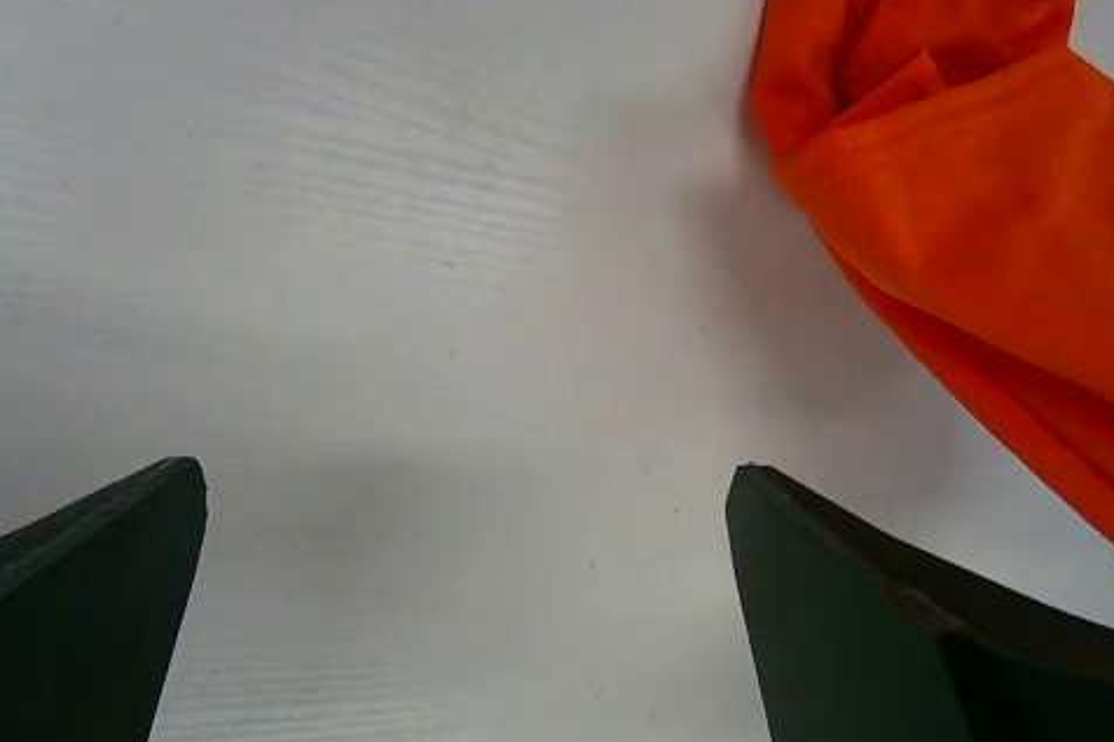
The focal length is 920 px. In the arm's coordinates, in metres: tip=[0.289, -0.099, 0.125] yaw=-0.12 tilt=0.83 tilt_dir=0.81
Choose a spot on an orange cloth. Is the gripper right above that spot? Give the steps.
Orange cloth: at (1049, 246)
Spot straight below the gripper: (248, 353)
Gap right in the picture ≈ 0.185 m
Gap up in the picture ≈ 0.027 m
Picture right, in the arm's axes = (cos(yaw), sin(yaw)) = (cos(-0.12), sin(-0.12)) = (0.993, -0.120)
Picture up, in the arm's axes = (-sin(yaw), cos(yaw)) = (0.120, 0.993)
Move = gap right · picture right + gap up · picture up = 0.185 · (0.993, -0.120) + 0.027 · (0.120, 0.993) = (0.187, 0.005) m
Goal = tip + move = (0.289, -0.099) + (0.187, 0.005) = (0.476, -0.094) m
Distance to move = √(0.187² + 0.005²) = 0.187 m
Lined up (within 0.02 m)? 0.187 ≥ 0.02, so no
